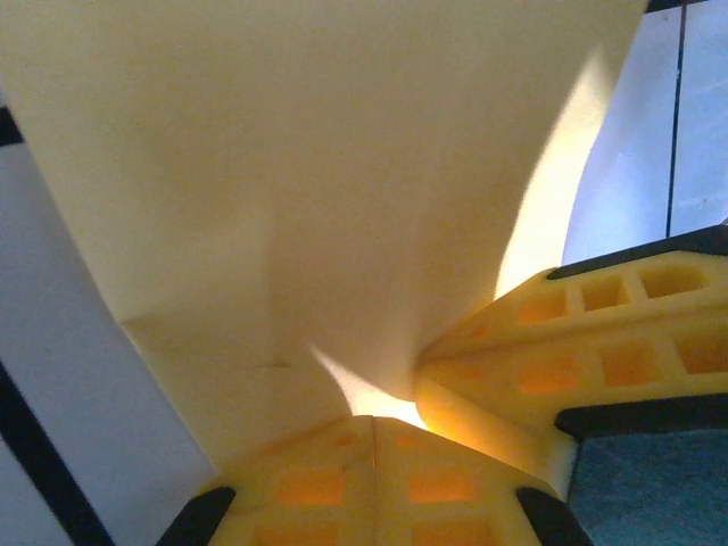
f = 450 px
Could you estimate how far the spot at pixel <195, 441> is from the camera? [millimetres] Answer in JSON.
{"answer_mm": 73}

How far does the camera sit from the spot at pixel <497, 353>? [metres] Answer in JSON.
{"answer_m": 0.09}

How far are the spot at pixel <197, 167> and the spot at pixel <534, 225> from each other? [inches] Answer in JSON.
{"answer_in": 3}

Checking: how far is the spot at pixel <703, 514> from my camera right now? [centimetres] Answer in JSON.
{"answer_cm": 6}

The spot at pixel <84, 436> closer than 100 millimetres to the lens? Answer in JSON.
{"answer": true}

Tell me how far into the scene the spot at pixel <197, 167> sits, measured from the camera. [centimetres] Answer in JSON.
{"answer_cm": 6}

